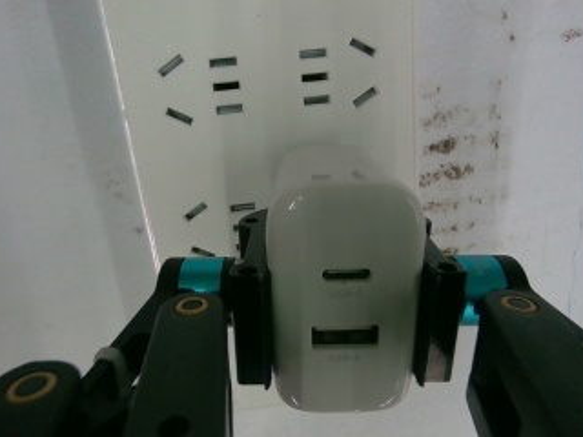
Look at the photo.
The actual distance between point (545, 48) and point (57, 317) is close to 8 in.
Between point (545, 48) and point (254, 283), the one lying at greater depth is point (545, 48).
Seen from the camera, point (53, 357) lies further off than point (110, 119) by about 1 in.
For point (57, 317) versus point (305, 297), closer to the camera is point (305, 297).
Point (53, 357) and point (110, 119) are 4 in apart.
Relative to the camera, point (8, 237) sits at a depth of 6 in.
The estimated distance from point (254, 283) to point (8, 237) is 5 in.
